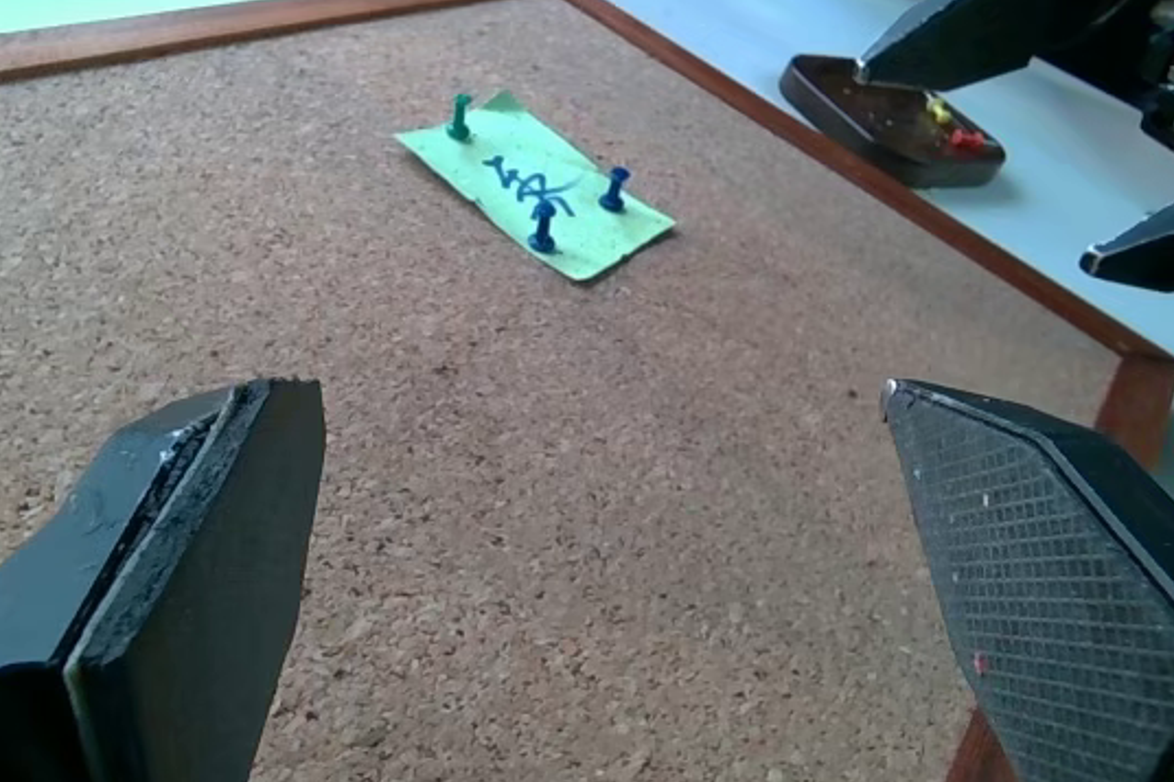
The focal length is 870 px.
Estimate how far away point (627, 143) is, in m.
0.296
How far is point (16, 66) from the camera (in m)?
0.223
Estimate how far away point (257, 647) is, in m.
0.081
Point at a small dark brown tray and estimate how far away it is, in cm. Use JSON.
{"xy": [894, 123], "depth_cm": 38.0}
